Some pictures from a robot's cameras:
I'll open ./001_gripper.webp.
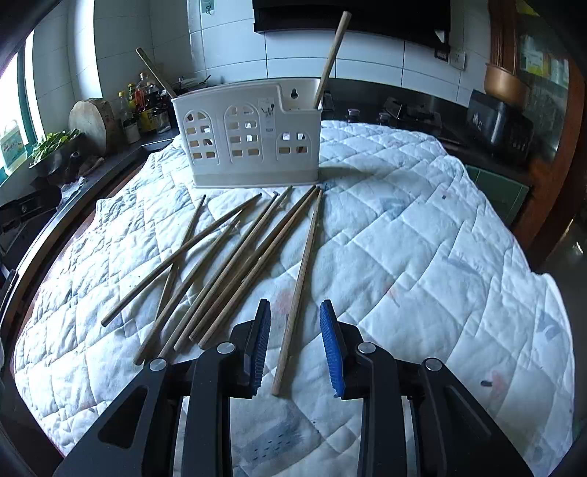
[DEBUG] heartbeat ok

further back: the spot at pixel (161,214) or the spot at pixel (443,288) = spot at pixel (161,214)
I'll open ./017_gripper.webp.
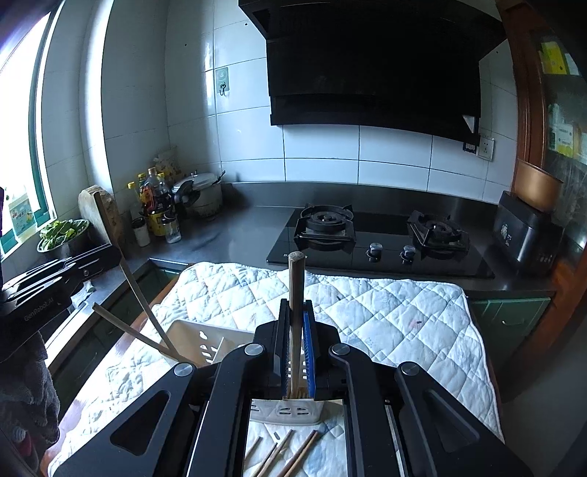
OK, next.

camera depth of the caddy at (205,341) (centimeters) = 26.1
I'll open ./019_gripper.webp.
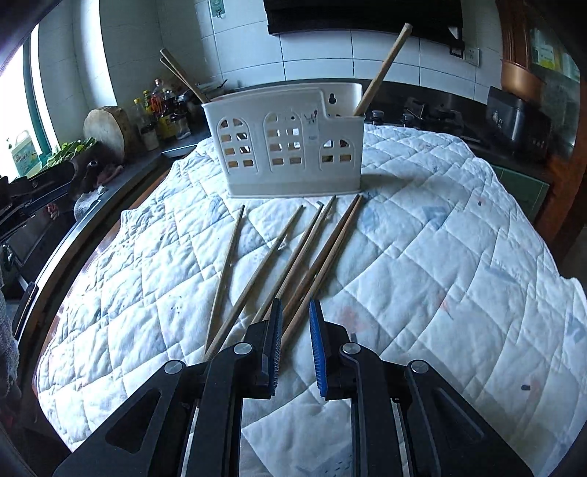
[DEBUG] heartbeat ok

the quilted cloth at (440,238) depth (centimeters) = 21.9
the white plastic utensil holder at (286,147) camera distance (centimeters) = 25.0
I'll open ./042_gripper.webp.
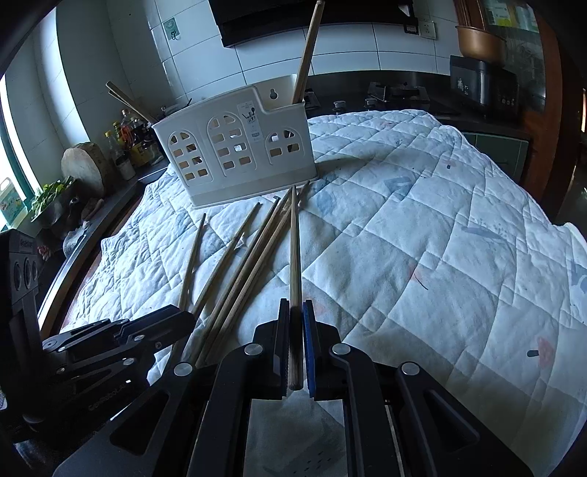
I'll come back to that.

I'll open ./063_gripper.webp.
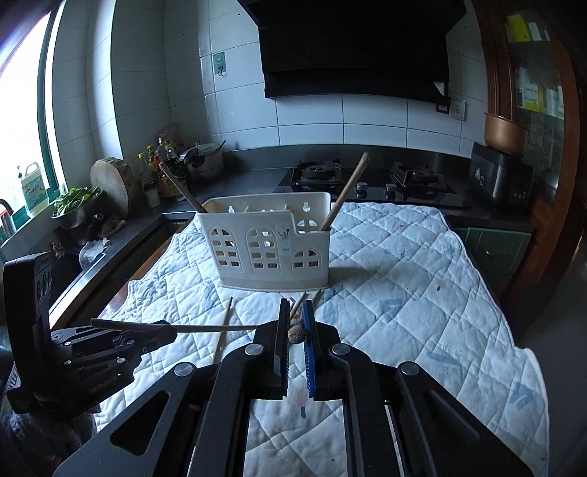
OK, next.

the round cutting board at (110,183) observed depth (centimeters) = 68.6
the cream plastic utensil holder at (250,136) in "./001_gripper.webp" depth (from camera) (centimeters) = 25.2
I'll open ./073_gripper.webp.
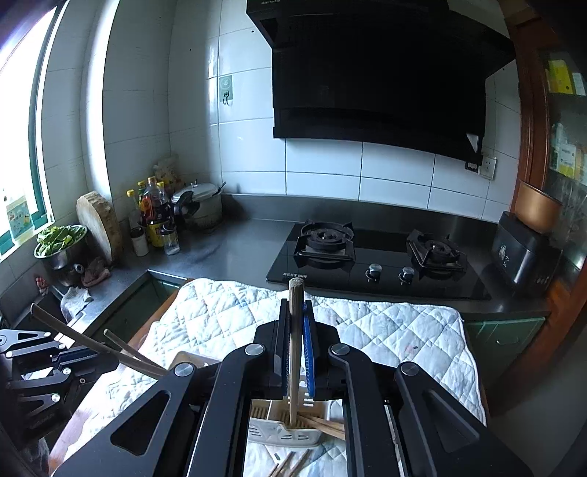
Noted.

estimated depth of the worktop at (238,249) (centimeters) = 81.8
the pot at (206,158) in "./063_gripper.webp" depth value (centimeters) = 96.8
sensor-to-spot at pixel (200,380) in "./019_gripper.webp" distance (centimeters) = 6.7
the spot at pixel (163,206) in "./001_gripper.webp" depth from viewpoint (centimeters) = 29.0
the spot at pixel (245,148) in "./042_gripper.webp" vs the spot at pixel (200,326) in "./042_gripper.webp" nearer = spot at pixel (200,326) in "./042_gripper.webp"
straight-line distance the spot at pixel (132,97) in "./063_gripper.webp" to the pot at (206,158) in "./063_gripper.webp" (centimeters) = 55.9
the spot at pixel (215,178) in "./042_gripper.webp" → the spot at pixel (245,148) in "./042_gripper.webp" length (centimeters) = 5.9
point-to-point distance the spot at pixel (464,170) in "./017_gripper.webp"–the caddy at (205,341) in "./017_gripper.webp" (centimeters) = 113.4
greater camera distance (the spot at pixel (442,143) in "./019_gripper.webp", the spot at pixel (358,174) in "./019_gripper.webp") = spot at pixel (442,143) in "./019_gripper.webp"
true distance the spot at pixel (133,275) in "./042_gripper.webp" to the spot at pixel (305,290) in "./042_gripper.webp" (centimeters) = 23.2
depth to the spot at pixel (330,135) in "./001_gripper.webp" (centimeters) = 45.2
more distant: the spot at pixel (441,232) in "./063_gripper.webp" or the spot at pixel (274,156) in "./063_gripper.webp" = spot at pixel (274,156) in "./063_gripper.webp"
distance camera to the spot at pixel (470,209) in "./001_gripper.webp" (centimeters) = 26.7
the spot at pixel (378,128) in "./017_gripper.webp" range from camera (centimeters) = 79.6
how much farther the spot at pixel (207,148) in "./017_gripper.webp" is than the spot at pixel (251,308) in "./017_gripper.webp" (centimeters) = 53.8
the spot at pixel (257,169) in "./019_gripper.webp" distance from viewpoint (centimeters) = 27.8
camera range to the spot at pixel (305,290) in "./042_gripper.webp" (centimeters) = 17.8
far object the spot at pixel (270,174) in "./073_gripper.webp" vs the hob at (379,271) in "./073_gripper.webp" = spot at pixel (270,174) in "./073_gripper.webp"
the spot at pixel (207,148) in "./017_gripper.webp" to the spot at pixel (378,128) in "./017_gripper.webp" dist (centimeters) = 81.3
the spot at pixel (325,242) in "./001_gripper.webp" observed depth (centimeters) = 22.8
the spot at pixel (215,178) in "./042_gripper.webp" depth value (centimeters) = 27.7
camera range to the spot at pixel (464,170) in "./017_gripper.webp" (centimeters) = 76.4
